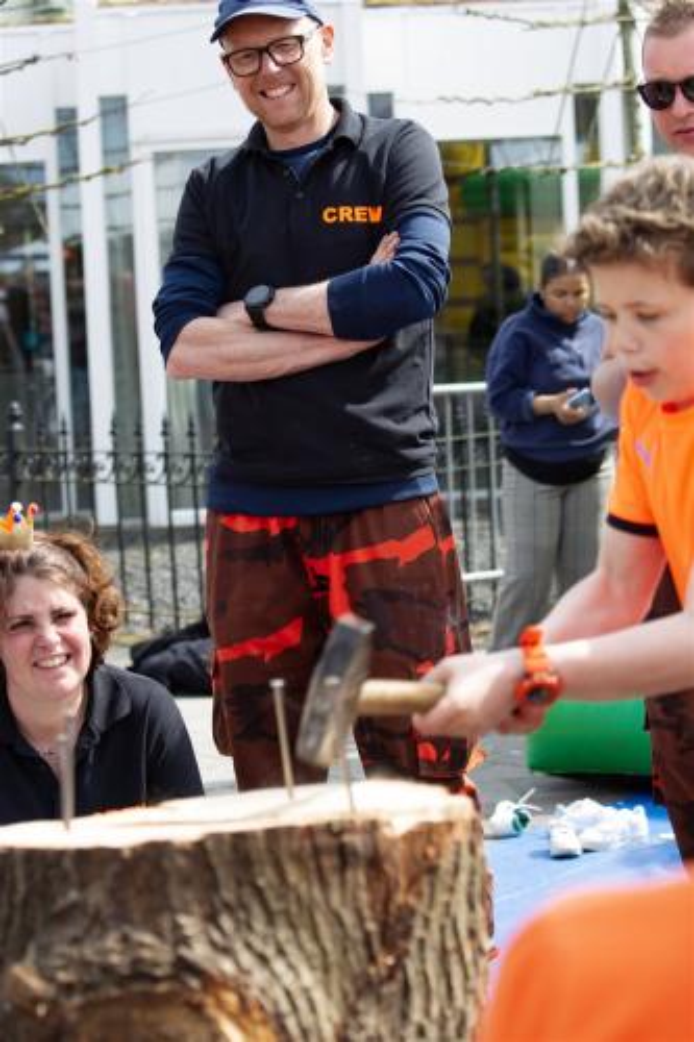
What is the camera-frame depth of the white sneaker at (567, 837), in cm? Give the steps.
Edges: (565, 821), (565, 858)
Physical span across the line of sight: about 10.4 cm
Span in pixels = 858 - 821 = 37 px
Focal length: about 2130 px
Distance = focal length * physical span / span in pixels = 2130 * 10.4 / 37 = 598.7 cm
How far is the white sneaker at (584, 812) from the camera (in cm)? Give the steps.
Edges: (555, 808), (605, 820)
Physical span across the line of sight: about 15.1 cm
Span in pixels = sqrt((605 - 555)^2 + (820 - 808)^2) = 51 px
Distance = focal length * physical span / span in pixels = 2130 * 15.1 / 51 = 630.6 cm
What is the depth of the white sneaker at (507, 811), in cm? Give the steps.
Edges: (483, 829), (539, 807)
Physical span across the line of sight: about 17.6 cm
Span in pixels = sqrt((539 - 483)^2 + (829 - 807)^2) = 60 px
Distance = focal length * physical span / span in pixels = 2130 * 17.6 / 60 = 624.8 cm
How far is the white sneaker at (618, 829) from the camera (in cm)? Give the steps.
Edges: (578, 833), (649, 822)
Physical span across the line of sight: about 20.4 cm
Span in pixels = sqrt((649 - 578)^2 + (833 - 822)^2) = 72 px
Distance = focal length * physical span / span in pixels = 2130 * 20.4 / 72 = 603.5 cm
